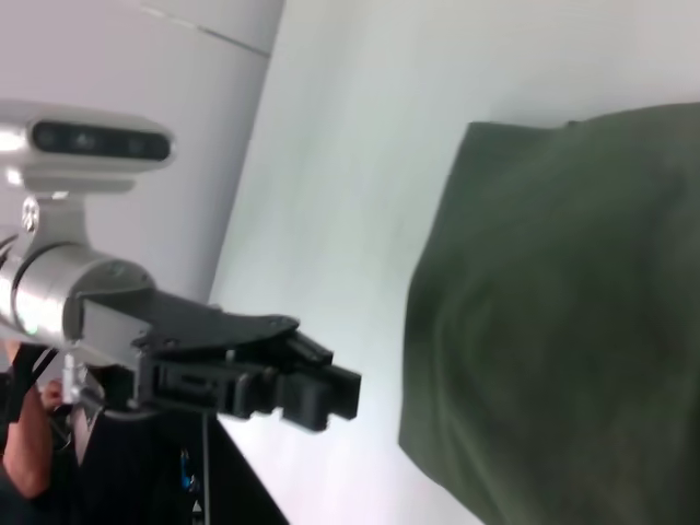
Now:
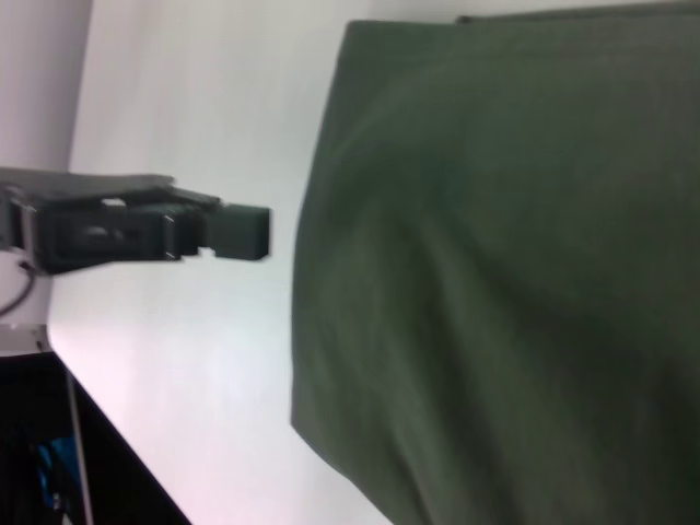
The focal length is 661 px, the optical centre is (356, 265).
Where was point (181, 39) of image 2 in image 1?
[331, 125]
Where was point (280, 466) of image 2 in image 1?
[389, 497]
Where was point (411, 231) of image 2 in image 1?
[518, 289]
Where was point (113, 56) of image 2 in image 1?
[272, 137]
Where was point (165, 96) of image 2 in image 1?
[313, 171]
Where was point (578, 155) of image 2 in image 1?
[664, 229]
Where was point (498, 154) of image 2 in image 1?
[596, 226]
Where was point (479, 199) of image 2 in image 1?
[579, 264]
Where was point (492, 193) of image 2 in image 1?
[590, 258]
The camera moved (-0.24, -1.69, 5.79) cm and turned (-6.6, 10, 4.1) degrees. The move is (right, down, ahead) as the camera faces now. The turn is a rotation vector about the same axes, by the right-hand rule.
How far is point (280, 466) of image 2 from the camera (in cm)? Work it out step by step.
Match in image 1: (389, 497)
Lens distortion: small
Corrected for the turn = (389, 497) rotated by (6.6, -10, -4.1) degrees = (287, 416)
Disparity in y = 416 - 466 = -50 px
Pixels from centre = 416 - 265 = 151 px
Depth = (focal length * move down - pixels from centre * move ahead) / disparity = (661 * (-1.69) - 151 * 5.79) / (-50) = (-1117.09 - 874.29) / (-50) = -1991.38 / (-50) = 39.8 cm
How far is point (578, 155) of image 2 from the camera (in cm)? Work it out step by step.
Match in image 1: (664, 229)
Lens distortion: small
Corrected for the turn = (664, 229) rotated by (6.6, -10, -4.1) degrees = (530, 139)
Disparity in x = 530 - 578 = -48 px
Pixels from centre = 530 - 356 = 174 px
Depth = (focal length * move right - pixels from centre * move ahead) / disparity = (661 * (-0.24) - 174 * 5.79) / (-48) = (-158.64 - 1007.46) / (-48) = -1166.1 / (-48) = 24.3 cm
